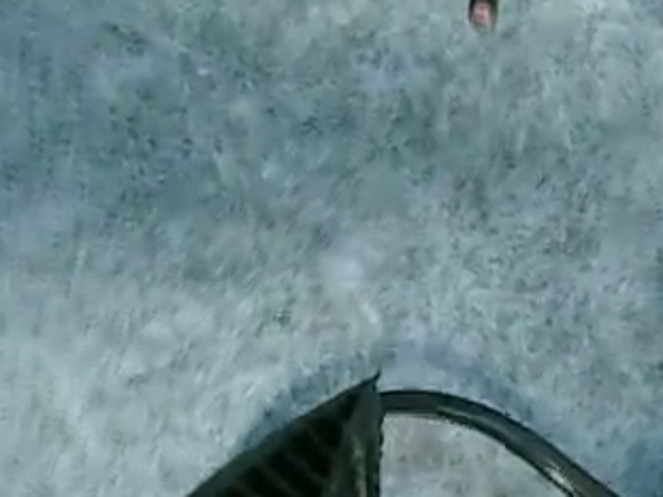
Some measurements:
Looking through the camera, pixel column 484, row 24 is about 19.0 centimetres away.
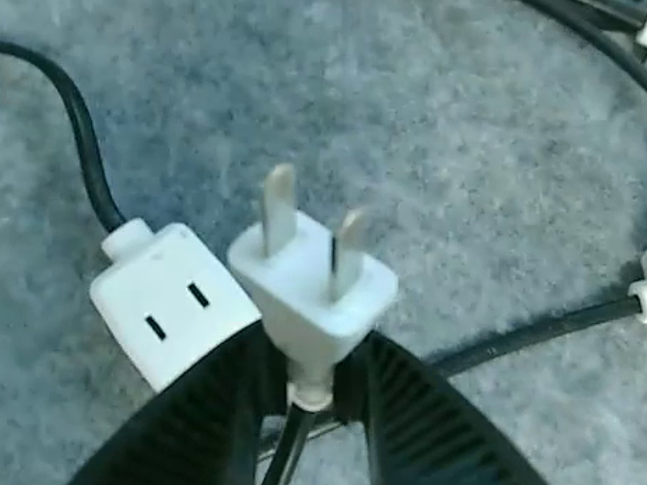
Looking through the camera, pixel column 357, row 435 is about 19.0 centimetres away.
